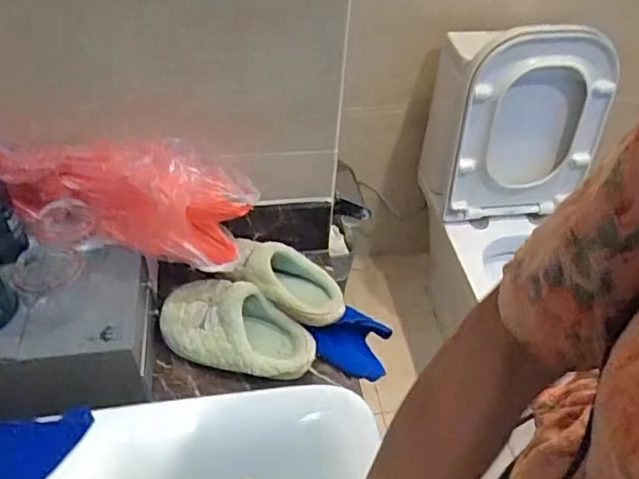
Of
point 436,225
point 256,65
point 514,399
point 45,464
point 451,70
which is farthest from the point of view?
point 436,225

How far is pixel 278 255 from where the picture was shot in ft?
2.546

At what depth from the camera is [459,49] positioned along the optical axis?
1.086 m

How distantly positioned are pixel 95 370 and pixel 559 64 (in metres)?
0.964

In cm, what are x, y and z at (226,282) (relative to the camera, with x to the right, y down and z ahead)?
(-12.4, 5.7, 76.0)

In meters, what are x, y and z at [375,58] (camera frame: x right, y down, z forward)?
(0.127, -0.414, 1.286)

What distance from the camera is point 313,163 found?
2.645ft

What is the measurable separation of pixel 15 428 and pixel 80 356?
0.089m

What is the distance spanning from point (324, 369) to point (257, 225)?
0.233 m

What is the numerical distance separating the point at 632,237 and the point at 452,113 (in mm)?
981

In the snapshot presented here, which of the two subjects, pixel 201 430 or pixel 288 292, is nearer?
pixel 201 430

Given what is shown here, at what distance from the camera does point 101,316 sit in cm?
65.4

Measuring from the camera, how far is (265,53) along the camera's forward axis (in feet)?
2.311

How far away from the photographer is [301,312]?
2.444 ft

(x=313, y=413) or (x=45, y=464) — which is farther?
(x=313, y=413)

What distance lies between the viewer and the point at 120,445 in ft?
1.861

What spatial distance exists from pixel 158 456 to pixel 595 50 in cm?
103.7

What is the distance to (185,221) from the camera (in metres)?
0.695

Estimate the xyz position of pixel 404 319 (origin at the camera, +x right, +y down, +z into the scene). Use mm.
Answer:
(224, 211, 1484)

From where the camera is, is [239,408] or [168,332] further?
[168,332]

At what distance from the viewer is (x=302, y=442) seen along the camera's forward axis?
612mm

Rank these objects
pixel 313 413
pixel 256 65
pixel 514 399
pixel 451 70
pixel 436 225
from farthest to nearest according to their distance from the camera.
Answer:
pixel 436 225
pixel 451 70
pixel 256 65
pixel 313 413
pixel 514 399

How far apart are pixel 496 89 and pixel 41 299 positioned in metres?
0.870
